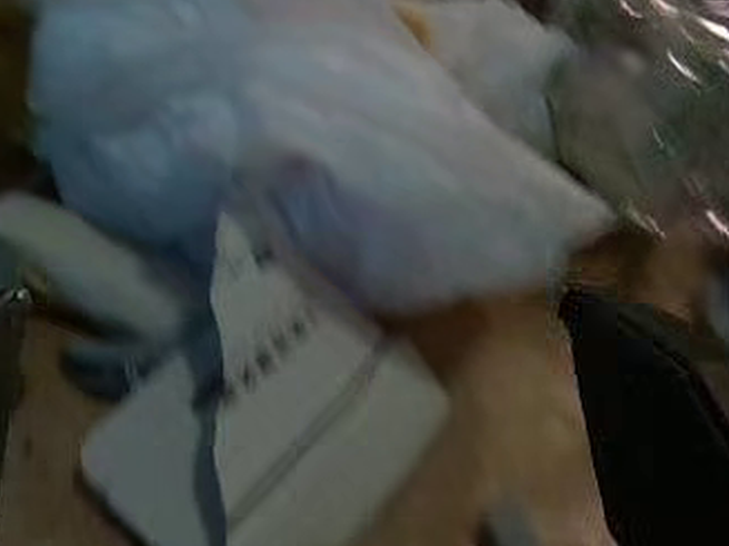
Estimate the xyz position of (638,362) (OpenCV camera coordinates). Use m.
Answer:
(0.026, 0.008, 0.095)

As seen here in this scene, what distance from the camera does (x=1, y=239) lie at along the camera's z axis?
238 mm

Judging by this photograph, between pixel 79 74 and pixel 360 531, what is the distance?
0.127m

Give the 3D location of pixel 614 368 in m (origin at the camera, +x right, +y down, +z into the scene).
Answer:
(0.025, 0.010, 0.101)

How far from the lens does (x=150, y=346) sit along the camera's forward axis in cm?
23.9

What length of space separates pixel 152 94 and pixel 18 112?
0.050m

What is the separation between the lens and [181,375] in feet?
0.761

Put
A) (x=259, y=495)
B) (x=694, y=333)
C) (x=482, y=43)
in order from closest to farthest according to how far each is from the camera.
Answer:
(x=694, y=333)
(x=259, y=495)
(x=482, y=43)

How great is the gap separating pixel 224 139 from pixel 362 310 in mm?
55

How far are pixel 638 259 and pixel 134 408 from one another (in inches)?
6.46

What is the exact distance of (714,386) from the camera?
0.280ft

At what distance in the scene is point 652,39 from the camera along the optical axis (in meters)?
0.284

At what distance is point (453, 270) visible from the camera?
0.704 ft

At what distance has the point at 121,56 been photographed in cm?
21.7

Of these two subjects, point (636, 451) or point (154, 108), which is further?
point (154, 108)

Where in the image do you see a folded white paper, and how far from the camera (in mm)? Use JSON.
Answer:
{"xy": [268, 431], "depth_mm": 209}

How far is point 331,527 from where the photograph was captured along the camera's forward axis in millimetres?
207

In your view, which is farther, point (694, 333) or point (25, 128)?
point (25, 128)
